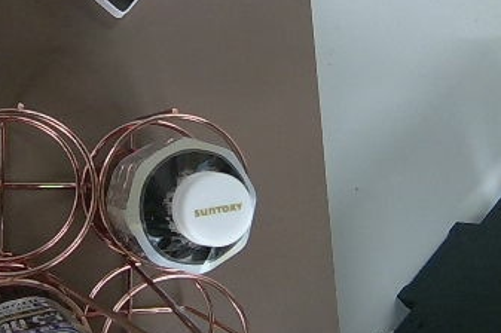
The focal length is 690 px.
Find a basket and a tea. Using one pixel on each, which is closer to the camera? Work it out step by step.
Basket: at (3, 177), depth ≈ 46.2 cm
Tea: at (195, 202), depth ≈ 27.6 cm
Comparison: 27.6 < 46.2
Closer to the camera: tea
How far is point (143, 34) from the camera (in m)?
0.50
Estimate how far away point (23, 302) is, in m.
0.35
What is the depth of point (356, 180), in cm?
65.3
